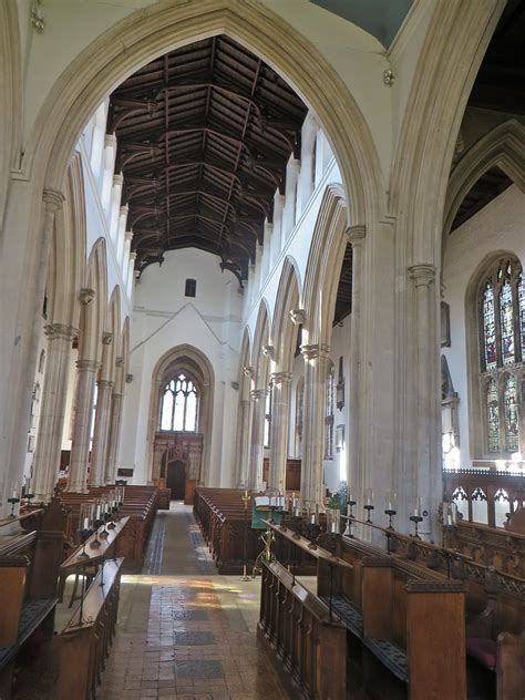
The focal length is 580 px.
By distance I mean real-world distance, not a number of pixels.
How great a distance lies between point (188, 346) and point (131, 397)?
2835mm

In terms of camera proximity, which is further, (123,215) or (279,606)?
(123,215)

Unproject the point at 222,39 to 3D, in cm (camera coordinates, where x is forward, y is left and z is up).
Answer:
(1098, 77, 588)

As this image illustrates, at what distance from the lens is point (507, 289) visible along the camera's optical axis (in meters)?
12.6

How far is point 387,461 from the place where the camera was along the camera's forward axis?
6520 millimetres

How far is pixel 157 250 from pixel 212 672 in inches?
740

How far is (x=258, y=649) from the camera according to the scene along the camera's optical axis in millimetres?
4387

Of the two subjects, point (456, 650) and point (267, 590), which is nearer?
point (456, 650)

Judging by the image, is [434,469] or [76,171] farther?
[76,171]

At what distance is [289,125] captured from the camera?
13117 mm

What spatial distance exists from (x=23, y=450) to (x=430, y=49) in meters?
6.46

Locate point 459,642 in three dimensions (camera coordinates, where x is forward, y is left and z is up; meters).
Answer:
(2.90, -0.99, -1.47)

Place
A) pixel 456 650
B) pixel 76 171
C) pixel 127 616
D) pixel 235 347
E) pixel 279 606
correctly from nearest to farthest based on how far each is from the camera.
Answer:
pixel 456 650, pixel 279 606, pixel 127 616, pixel 76 171, pixel 235 347

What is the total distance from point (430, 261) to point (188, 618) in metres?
4.72

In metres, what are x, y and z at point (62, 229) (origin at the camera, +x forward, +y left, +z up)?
(9.82, 3.39, 2.04)

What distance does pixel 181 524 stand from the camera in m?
14.1

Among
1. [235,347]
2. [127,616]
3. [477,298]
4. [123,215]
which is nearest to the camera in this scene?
[127,616]

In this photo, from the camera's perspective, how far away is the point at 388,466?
6.51 metres

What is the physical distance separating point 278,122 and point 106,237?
4687 millimetres

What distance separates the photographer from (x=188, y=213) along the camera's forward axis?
64.4 feet

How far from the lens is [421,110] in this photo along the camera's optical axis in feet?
23.1

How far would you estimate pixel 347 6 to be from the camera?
7652 mm

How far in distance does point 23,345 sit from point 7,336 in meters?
0.19
